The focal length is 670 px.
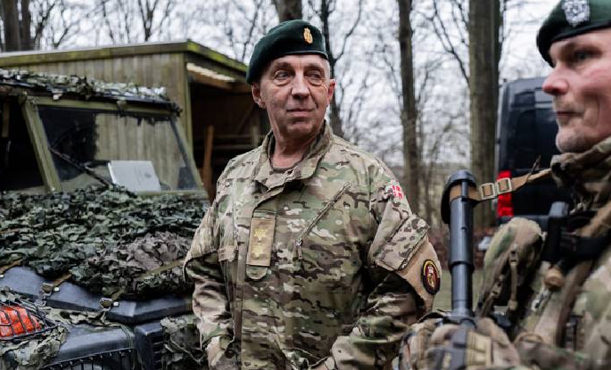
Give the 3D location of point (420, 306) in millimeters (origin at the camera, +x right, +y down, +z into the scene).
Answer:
(366, 389, 2078)

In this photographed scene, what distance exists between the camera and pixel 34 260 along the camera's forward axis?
8.96ft

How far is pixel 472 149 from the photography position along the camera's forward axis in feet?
28.1

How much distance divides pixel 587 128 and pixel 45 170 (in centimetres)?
335

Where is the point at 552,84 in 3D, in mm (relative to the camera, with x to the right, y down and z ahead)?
(485, -199, 1281)

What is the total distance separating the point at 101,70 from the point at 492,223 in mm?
5398

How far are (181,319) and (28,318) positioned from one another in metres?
0.48

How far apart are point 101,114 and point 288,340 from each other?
263 cm

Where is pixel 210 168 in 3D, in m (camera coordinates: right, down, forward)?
(-1.16, -0.20, 8.45)

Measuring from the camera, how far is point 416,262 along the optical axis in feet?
6.79

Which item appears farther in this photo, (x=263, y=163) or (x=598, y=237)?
(x=263, y=163)

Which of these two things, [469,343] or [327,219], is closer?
[469,343]

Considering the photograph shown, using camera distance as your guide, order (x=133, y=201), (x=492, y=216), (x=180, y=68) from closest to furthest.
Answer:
(x=133, y=201) → (x=180, y=68) → (x=492, y=216)

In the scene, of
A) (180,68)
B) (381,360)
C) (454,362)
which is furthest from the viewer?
(180,68)

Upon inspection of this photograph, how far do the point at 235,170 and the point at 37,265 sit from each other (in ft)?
2.83

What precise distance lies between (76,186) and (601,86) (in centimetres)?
330

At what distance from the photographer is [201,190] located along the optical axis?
4.40 m

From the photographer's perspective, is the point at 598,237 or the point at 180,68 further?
the point at 180,68

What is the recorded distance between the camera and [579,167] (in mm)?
1245

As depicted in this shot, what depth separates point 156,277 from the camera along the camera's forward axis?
2.48 meters

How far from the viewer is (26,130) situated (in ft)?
13.2

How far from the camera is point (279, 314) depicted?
6.96ft

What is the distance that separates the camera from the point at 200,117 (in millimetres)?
8882
